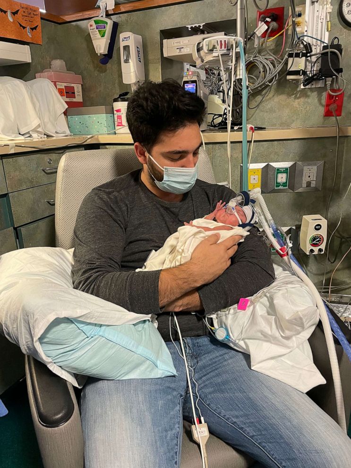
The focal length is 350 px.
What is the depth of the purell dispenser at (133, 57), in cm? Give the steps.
Opposite edges: (129, 32), (133, 90)
True size ≈ 35.4 cm
Size in the image = sqrt((133 - 129)^2 + (90 - 32)^2) = 58 px
Depth = focal length * true size / size in the image = 350 * 35.4 / 58 = 213.6 cm
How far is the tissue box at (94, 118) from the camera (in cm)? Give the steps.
Opposite edges: (67, 122), (114, 119)
True size ≈ 30.1 cm
Size in the image = sqrt((114 - 67)^2 + (122 - 119)^2) = 47 px
Depth = focal length * true size / size in the image = 350 * 30.1 / 47 = 224.1 cm
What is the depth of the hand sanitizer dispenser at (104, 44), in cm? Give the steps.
Opposite edges: (109, 18), (101, 64)
True size ≈ 28.7 cm
Size in the image = sqrt((109 - 101)^2 + (64 - 18)^2) = 47 px
Depth = focal length * true size / size in the image = 350 * 28.7 / 47 = 213.7 cm
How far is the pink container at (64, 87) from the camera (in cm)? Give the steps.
Opposite edges: (43, 71), (82, 106)
True size ≈ 35.2 cm
Size in the image = sqrt((82 - 43)^2 + (106 - 71)^2) = 52 px
Depth = focal length * true size / size in the image = 350 * 35.2 / 52 = 236.9 cm
